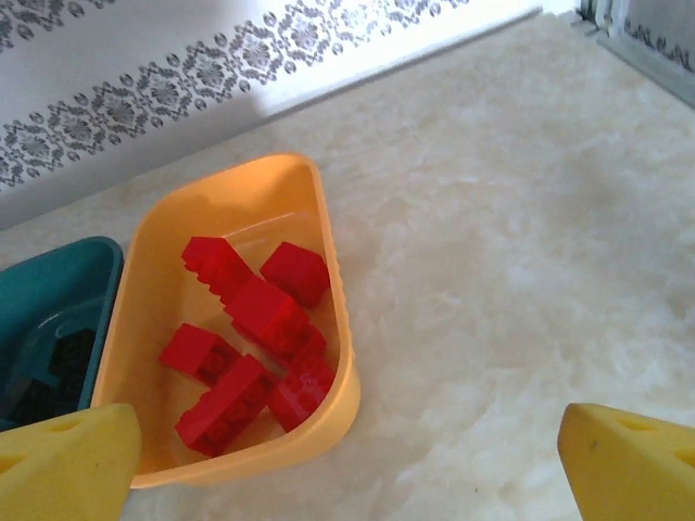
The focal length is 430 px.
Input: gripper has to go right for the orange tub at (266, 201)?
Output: no
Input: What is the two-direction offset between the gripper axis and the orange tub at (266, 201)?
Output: 7.2 cm to the left / 4.4 cm down
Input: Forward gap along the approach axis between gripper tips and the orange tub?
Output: 30.4 cm
